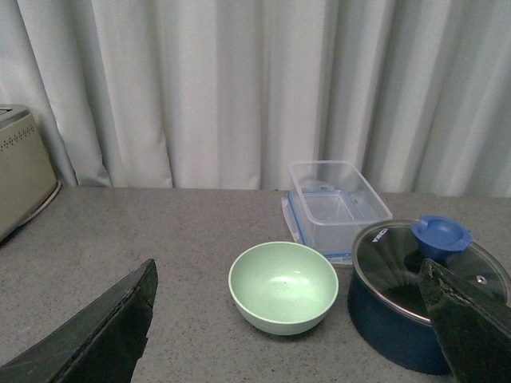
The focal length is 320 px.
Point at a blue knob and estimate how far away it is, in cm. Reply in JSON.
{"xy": [441, 234], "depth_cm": 34.3}
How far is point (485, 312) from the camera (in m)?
0.075
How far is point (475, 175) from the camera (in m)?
0.670
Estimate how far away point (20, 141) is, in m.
0.563
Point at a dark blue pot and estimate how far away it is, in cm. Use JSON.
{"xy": [399, 327], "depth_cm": 32.4}
